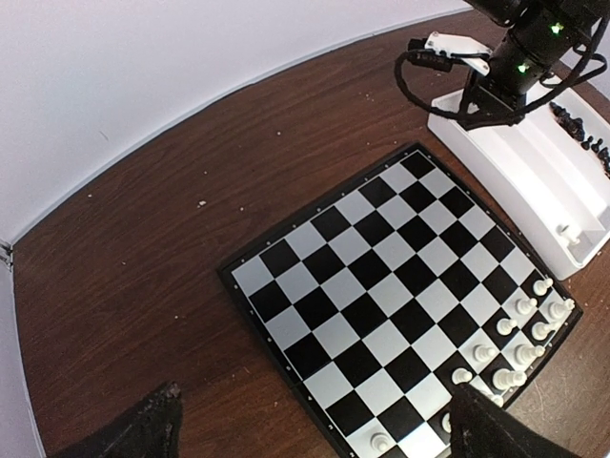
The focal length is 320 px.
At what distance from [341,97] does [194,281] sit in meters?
0.322

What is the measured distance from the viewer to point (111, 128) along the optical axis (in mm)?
419

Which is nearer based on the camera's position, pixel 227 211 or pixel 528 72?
pixel 528 72

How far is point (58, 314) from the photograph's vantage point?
0.332m

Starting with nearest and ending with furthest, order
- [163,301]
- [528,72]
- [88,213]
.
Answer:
1. [528,72]
2. [163,301]
3. [88,213]

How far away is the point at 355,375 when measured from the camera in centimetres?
26.1

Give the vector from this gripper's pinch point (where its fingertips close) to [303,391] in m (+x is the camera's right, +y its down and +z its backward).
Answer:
(-0.010, 0.081, -0.166)

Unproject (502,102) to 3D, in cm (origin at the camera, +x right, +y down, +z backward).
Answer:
(19.4, -13.9, -27.0)

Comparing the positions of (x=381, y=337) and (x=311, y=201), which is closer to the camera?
(x=381, y=337)

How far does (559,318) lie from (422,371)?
15.7 centimetres

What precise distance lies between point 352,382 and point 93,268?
34.9 cm

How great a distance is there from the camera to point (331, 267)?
0.308 m

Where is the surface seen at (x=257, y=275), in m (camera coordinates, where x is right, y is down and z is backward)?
(-0.055, 0.036, -0.313)

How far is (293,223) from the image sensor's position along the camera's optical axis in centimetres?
33.4

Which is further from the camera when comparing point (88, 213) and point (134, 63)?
point (88, 213)

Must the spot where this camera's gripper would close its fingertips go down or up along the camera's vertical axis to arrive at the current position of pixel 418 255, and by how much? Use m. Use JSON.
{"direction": "up", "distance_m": 0.036}

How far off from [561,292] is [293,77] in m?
0.479

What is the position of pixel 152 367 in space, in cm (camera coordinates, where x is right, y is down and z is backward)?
(-17.1, 13.8, -29.4)

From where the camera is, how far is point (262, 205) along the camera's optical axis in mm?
367

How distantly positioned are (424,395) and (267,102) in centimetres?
43.1

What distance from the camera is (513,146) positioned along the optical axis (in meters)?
0.362

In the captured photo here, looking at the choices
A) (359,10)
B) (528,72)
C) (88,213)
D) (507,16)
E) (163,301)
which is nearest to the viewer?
(507,16)

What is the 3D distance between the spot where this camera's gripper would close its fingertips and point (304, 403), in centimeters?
18.6

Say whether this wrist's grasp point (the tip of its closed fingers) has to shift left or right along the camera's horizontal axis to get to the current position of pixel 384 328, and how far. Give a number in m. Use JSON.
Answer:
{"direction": "right", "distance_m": 0.063}

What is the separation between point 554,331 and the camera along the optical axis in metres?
0.250

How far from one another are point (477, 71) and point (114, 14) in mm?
452

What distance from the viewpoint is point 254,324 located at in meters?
0.291
